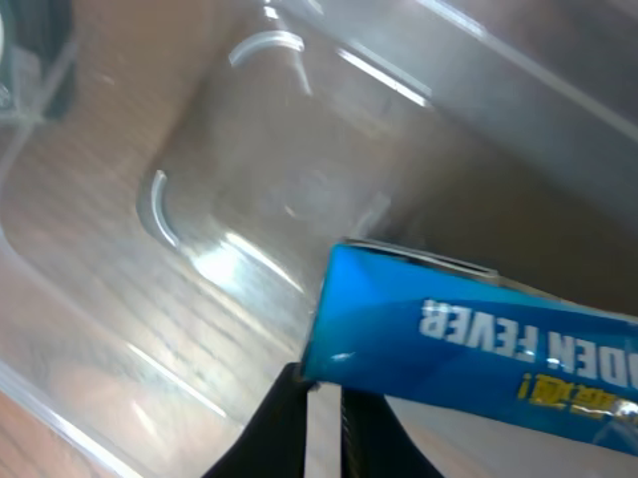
> Estimate the real-world distance between the point at (359, 24) and the point at (347, 45). Roughly is fine.
10 millimeters.
> Would you say the point at (402, 120) lies more than 110 millimeters from where the camera is? Reply YES or NO.
YES.
> Which is closer: the point at (394, 65), the point at (372, 379)?
The point at (372, 379).
> Let me know the depth of the point at (359, 24). Roughly is fine.
172 millimeters.
> Estimate the distance from the camera to the point at (460, 430). Roughly is fine.
179 millimeters.
> Find the depth of the point at (287, 96). Roughly is fine.
178 millimeters.
> What's the spatial distance between the point at (287, 96) and the point at (372, 379)? Roughly is fine.
129 millimeters.
> depth from camera for the point at (347, 45)
Roughly is fine.
173 millimeters.
